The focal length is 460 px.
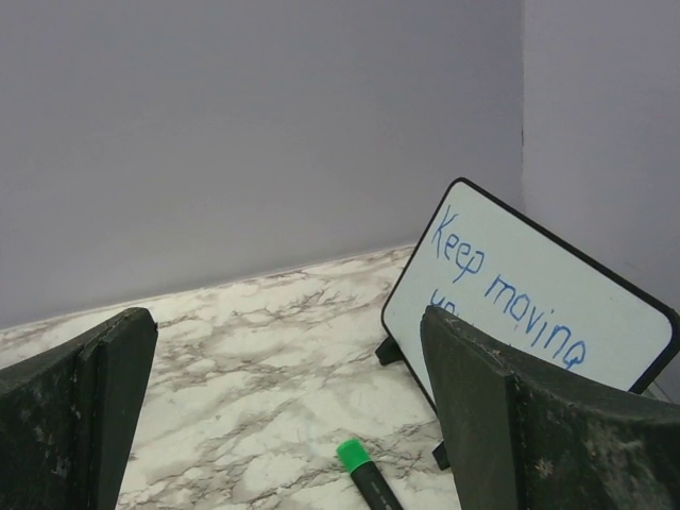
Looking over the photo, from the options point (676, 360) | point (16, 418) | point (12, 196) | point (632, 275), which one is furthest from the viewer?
point (12, 196)

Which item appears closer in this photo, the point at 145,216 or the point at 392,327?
the point at 392,327

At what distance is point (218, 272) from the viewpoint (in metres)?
0.80

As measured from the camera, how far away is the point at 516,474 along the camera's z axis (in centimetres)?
8.5

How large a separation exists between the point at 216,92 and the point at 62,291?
0.47m

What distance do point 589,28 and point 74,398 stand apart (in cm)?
59.2

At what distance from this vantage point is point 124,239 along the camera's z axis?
2.458 ft

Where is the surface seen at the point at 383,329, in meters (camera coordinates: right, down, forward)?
(0.056, 0.101, 0.629)

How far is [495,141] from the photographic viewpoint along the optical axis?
0.72 metres

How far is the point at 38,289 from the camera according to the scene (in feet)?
2.58

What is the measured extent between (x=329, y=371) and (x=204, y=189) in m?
0.35

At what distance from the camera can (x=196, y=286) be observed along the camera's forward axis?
2.664 ft

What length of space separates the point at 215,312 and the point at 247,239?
134 millimetres

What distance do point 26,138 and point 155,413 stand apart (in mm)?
447

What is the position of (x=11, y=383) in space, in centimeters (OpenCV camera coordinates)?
(-6.1, 2.4, 7.9)

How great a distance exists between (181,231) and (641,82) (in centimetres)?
63.6

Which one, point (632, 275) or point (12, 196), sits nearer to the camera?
point (632, 275)

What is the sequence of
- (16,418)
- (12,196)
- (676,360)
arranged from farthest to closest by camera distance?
(12,196), (676,360), (16,418)

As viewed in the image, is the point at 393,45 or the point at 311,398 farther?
the point at 393,45

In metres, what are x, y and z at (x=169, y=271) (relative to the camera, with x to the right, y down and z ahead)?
(-0.302, 0.029, 0.790)

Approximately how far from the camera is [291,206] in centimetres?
74.7

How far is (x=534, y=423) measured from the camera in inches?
3.18

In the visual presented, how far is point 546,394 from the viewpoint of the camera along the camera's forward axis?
77 mm
